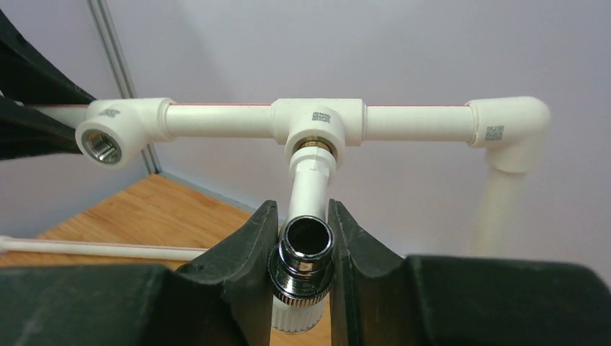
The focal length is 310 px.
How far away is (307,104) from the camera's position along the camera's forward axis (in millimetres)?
205

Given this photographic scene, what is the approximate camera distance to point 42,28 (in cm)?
65.8

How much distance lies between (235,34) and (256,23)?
2.20 inches

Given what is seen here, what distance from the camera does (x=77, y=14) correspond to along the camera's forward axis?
702 mm

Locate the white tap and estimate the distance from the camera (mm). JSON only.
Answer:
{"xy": [310, 190], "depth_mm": 147}

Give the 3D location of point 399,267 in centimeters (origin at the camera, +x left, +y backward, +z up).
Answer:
(-1.3, -4.0, -1.2)

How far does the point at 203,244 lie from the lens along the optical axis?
62.9 centimetres

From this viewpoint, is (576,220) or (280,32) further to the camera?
(280,32)

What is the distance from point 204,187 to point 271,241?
78.3cm

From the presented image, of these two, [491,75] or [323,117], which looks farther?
[491,75]

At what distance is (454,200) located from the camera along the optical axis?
47.6 cm

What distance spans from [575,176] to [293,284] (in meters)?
0.432

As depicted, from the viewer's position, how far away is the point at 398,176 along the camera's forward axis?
0.513 m

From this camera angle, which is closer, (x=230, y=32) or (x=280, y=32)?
(x=280, y=32)

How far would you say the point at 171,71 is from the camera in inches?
27.62

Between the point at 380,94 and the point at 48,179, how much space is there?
0.794 meters

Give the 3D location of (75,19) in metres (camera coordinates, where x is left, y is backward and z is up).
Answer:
(0.521, -0.701, 0.348)

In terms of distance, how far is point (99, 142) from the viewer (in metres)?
0.206
